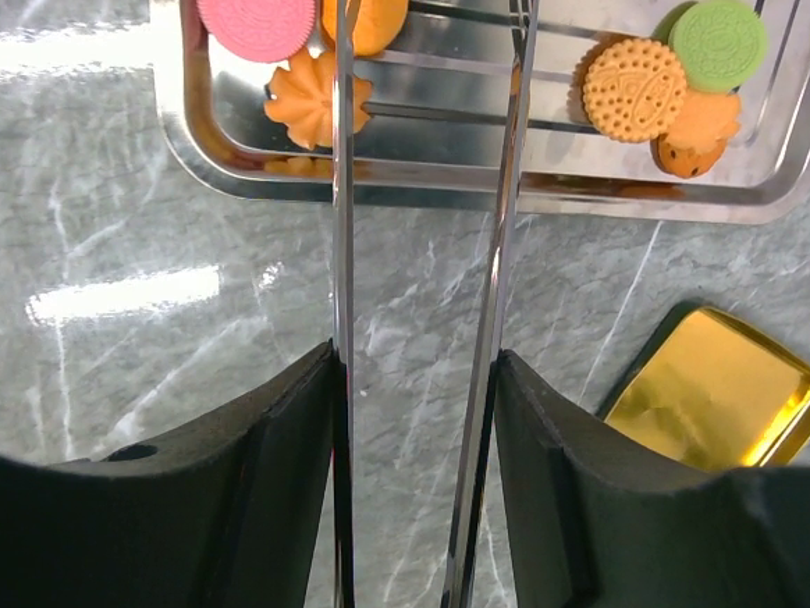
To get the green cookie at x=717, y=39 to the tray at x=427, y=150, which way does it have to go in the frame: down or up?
down
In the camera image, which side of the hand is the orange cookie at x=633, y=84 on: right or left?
right
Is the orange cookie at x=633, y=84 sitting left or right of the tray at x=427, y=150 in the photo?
right
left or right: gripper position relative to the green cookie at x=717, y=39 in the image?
left
